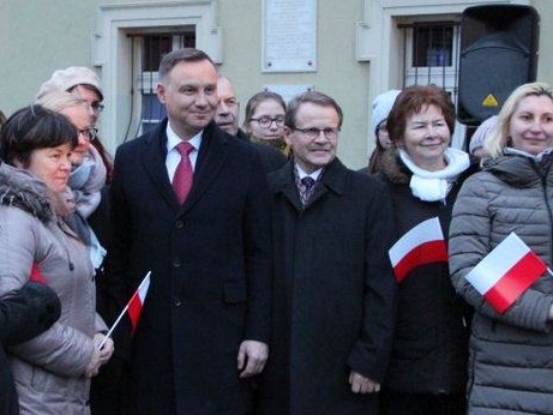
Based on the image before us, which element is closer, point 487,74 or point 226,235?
point 226,235

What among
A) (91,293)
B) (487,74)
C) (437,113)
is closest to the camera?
(91,293)

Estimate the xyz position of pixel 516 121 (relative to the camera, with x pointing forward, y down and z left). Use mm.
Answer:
(3771, -325, -907)

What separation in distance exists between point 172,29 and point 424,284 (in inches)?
304

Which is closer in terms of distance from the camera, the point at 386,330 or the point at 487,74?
the point at 386,330

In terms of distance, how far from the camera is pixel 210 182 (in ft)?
12.4

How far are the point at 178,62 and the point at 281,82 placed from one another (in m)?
6.35

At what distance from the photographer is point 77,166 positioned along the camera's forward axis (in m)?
3.75

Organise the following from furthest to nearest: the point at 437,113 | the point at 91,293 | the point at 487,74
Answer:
the point at 487,74
the point at 437,113
the point at 91,293

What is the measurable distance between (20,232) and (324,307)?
4.15 feet

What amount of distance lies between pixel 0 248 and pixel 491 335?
69.9 inches

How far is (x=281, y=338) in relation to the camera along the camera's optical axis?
151 inches

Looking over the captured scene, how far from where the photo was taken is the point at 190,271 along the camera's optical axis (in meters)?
3.73

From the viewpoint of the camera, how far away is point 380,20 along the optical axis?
9.62m

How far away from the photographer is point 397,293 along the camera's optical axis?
384 centimetres

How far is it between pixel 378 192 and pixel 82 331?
1.29 meters

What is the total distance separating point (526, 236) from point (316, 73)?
6.57 metres

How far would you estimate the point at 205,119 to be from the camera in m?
3.81

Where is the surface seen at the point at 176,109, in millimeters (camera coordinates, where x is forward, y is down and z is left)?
(3816, -380, 387)

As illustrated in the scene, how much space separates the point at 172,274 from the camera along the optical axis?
374cm

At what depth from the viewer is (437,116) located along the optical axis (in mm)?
3952

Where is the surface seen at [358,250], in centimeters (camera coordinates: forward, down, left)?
(381, 16, -31)

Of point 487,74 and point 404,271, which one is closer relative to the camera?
point 404,271
